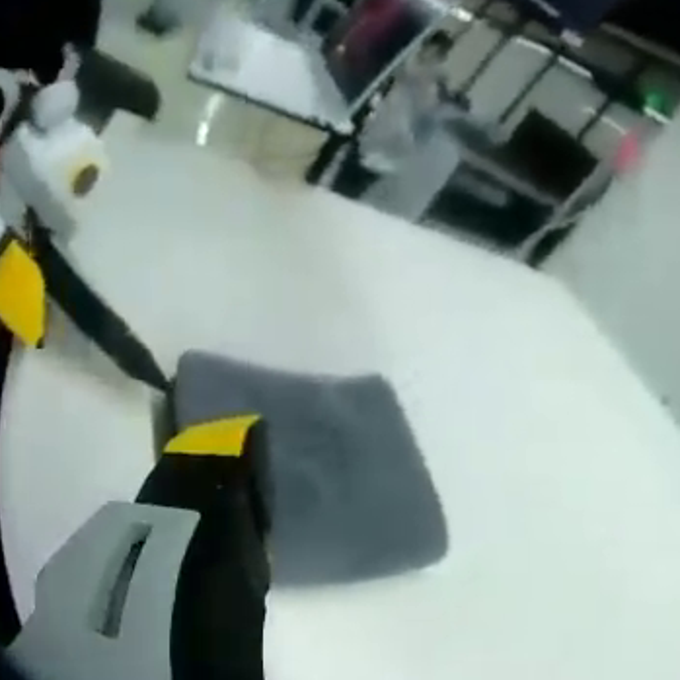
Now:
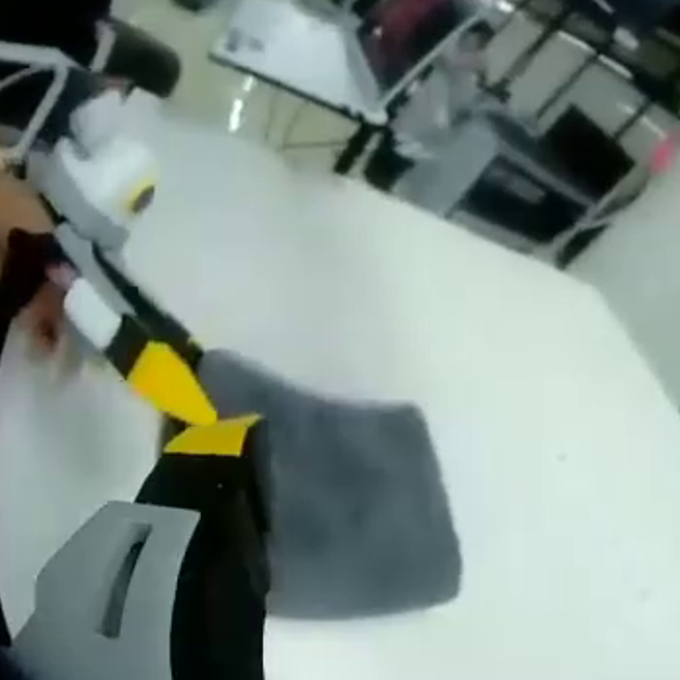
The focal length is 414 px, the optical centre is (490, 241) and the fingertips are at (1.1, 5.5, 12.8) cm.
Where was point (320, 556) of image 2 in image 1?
[312, 521]
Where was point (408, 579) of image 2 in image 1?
[396, 542]
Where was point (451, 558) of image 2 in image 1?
[435, 518]
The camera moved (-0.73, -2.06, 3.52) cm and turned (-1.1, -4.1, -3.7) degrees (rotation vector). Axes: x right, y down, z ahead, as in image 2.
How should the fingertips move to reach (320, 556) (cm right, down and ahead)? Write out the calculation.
Match in image 1: (312, 521)
Lens distortion: too large to triangulate
Depth ≈ 18.7 cm
Right of the camera ≈ -10.7 cm
Down from the camera ≈ 19.8 cm
Offset = (right, down, depth) − fingertips = (-10.7, 19.8, 18.7) − (1.1, 5.5, 12.8) = (-11.8, 14.3, 5.9) cm
Between the fingers? no
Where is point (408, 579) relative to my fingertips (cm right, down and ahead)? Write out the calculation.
Match in image 1: (396, 542)
Lens distortion: too large to triangulate
Depth ≈ 20.9 cm
Right of the camera ≈ -5.7 cm
Down from the camera ≈ 23.2 cm
Offset = (right, down, depth) − fingertips = (-5.7, 23.2, 20.9) − (1.1, 5.5, 12.8) = (-6.8, 17.7, 8.1) cm
Between the fingers? no
